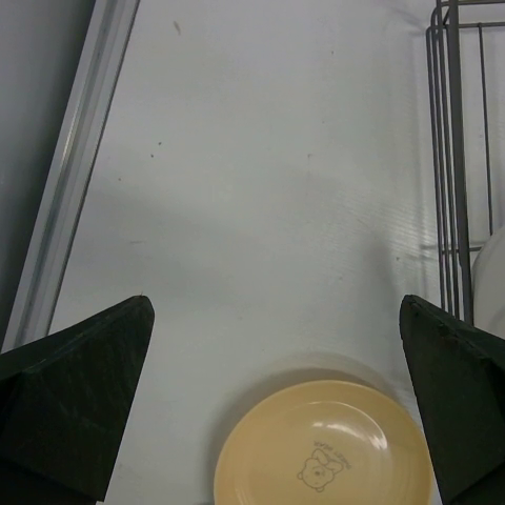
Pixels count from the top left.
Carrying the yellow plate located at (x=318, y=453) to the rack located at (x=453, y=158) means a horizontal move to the right in the frame.
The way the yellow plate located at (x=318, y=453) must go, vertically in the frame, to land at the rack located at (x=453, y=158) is up.
